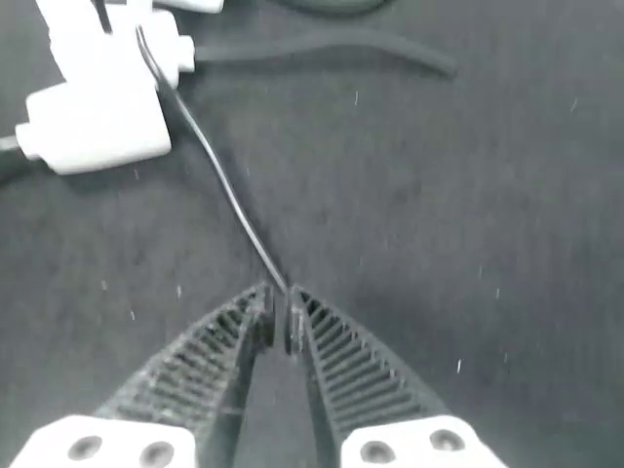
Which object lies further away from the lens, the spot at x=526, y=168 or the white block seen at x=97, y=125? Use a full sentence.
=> Out of the spot at x=526, y=168 and the white block seen at x=97, y=125, the one further from the camera is the spot at x=526, y=168.
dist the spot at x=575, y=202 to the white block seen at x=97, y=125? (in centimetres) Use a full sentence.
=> A string stretched from the spot at x=575, y=202 to the white block seen at x=97, y=125 would measure 20.0 cm.
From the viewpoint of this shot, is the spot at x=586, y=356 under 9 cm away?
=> No.
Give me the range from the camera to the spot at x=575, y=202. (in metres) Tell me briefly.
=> The spot at x=575, y=202 is at a depth of 0.194 m.
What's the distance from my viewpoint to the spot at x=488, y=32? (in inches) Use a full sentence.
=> The spot at x=488, y=32 lies at roughly 8.6 in from the camera.
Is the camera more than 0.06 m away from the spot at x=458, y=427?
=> Yes.
